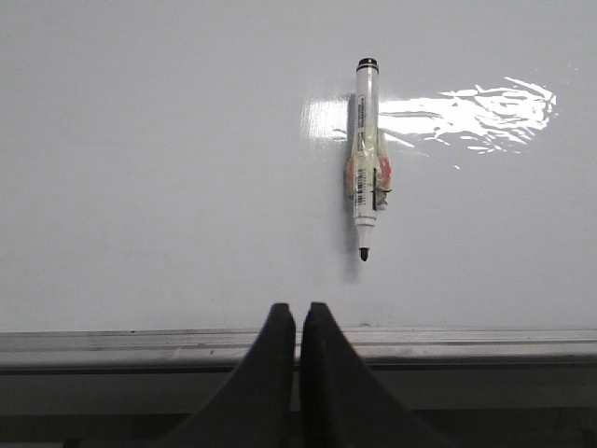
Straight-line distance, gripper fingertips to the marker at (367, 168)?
18.8 centimeters
